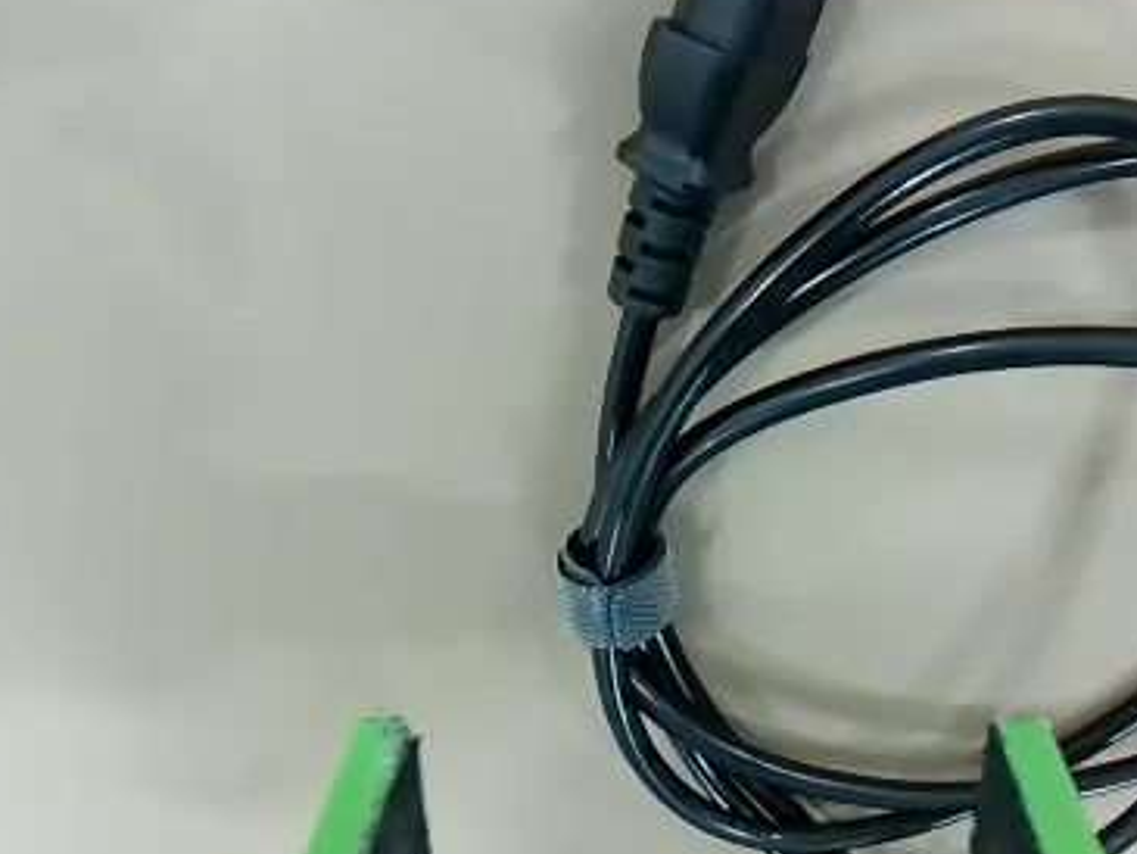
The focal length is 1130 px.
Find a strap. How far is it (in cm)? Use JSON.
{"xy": [612, 593], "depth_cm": 18.0}
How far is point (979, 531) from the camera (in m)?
0.195
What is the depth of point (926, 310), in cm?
17.9
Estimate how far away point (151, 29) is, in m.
0.170
